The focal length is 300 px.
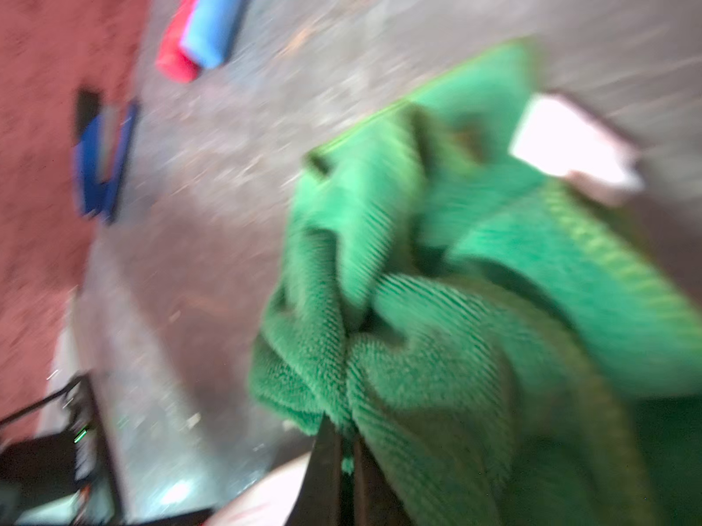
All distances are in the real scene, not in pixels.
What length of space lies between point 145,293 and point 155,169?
12.3 centimetres

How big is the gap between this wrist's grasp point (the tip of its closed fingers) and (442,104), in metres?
0.10

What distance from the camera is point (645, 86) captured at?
7.9cm

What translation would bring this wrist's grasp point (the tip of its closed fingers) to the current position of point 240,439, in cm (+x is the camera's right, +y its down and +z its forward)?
(-6.4, 4.6, 7.6)

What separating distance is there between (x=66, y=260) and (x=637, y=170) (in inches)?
27.39

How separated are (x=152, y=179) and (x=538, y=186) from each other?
36.3cm

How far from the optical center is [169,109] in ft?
1.01

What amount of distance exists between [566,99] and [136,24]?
62.3 cm

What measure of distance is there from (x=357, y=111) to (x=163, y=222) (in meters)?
0.23

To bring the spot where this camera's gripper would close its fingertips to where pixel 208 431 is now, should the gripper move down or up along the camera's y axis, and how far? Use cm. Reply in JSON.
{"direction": "down", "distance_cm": 5.4}

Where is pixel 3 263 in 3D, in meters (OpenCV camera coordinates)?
(-0.528, 0.001, 0.442)

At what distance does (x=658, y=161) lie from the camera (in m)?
0.08

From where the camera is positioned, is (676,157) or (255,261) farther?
(255,261)

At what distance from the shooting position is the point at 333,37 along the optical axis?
0.16 meters

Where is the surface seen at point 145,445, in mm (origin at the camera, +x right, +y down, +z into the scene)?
(-176, 145, 253)

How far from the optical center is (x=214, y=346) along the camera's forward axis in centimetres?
20.0

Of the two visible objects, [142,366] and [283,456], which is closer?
[283,456]

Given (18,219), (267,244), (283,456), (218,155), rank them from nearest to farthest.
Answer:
(283,456) → (267,244) → (218,155) → (18,219)

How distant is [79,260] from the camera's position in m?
0.51

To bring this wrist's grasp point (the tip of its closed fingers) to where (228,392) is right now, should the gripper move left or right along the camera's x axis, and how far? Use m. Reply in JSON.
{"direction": "left", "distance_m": 0.076}

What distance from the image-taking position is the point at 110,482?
0.923 feet

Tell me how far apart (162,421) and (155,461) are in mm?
31

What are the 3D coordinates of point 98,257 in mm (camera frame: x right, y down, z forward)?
(-369, -8, 427)

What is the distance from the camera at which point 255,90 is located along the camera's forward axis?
0.20m

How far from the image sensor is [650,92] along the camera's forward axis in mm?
78

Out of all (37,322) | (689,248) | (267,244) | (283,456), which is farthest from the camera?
(37,322)

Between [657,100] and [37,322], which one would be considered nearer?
[657,100]
